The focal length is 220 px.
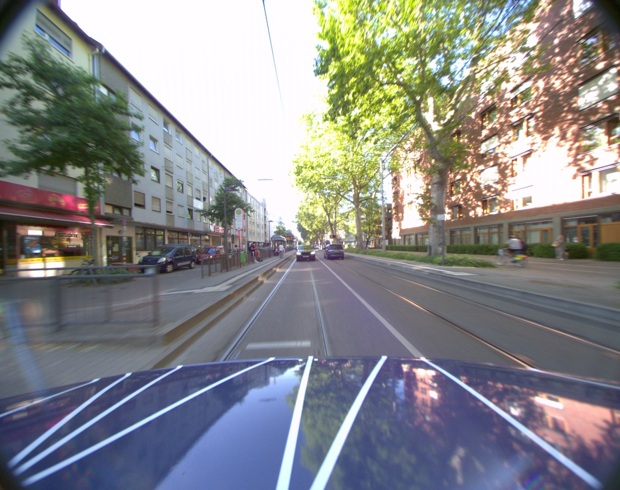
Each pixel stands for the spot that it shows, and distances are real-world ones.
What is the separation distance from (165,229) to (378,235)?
64.5 meters

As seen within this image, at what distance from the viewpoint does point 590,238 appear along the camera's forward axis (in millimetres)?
14807

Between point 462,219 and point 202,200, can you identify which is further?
point 202,200

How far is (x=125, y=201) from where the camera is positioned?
16.5 metres

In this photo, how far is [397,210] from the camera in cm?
4498

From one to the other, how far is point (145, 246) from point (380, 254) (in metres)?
21.6

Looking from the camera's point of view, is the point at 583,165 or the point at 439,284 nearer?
the point at 439,284

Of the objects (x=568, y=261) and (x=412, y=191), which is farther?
(x=412, y=191)

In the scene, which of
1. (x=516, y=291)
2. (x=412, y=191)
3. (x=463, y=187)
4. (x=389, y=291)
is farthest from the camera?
(x=412, y=191)

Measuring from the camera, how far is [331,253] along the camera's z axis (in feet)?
74.1

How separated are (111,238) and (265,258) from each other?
13.1 metres

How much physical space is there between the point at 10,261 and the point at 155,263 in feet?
20.1

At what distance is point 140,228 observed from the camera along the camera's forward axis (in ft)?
59.6

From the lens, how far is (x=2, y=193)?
30.6 feet

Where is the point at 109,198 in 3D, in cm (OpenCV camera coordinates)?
(-1412, -344, 1527)

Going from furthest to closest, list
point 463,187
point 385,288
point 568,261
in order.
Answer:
1. point 463,187
2. point 568,261
3. point 385,288

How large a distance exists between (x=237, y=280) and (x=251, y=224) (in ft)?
158

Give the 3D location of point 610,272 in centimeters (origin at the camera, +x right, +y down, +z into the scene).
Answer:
(1365, 116, 994)

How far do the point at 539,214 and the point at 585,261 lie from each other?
5471 mm

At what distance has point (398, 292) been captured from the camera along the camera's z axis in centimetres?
756

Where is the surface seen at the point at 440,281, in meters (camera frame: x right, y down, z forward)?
(4.87, 1.25, 8.18)

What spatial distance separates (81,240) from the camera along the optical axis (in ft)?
45.0

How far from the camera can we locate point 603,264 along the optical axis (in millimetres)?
12396
